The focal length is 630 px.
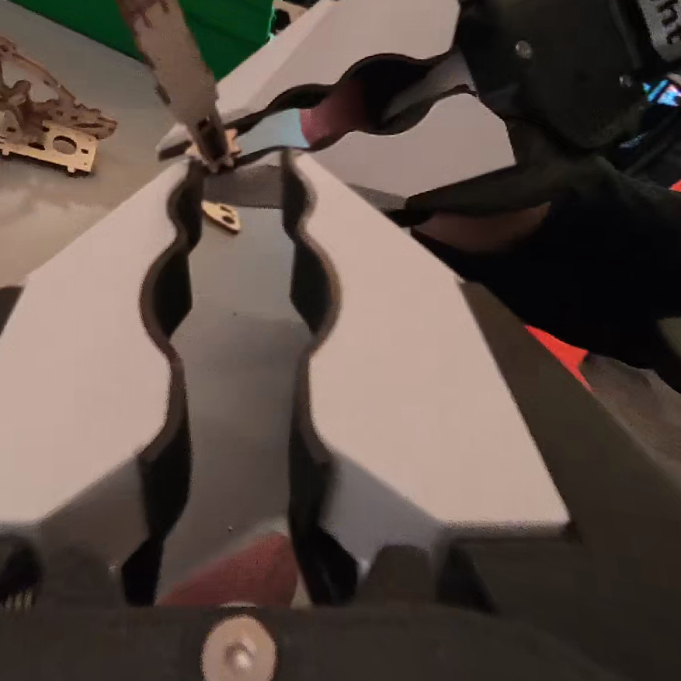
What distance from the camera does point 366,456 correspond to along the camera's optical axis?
2.89 inches

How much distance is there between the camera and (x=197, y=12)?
408 millimetres

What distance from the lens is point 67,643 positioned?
52 mm

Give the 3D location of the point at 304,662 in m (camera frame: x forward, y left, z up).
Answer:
(0.055, 0.004, -0.024)

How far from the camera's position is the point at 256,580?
0.205 metres

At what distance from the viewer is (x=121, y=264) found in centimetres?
9.3

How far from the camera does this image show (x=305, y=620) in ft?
0.184

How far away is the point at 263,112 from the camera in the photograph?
0.153 metres

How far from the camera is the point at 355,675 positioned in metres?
0.055

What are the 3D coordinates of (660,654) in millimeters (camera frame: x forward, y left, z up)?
(64, -26, -25)

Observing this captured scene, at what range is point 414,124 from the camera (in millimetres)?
175
